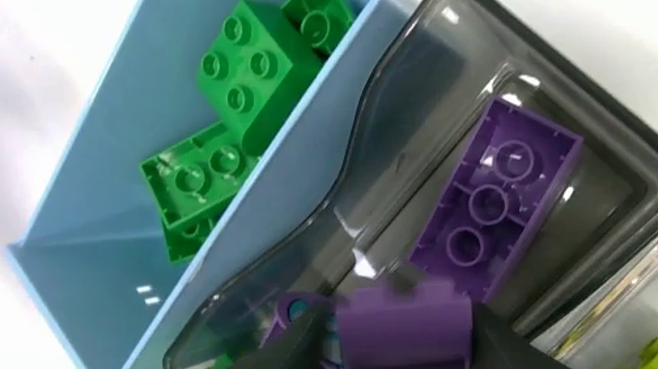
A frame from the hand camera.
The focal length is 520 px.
**Assuming the lens faces north, is the green lego at pixel x=319, y=11 west or east of the purple lego at pixel x=505, y=186?**
west

**Seen through the front of a slide of this image, which side holds the purple lego at pixel x=505, y=186, left or right?**
right

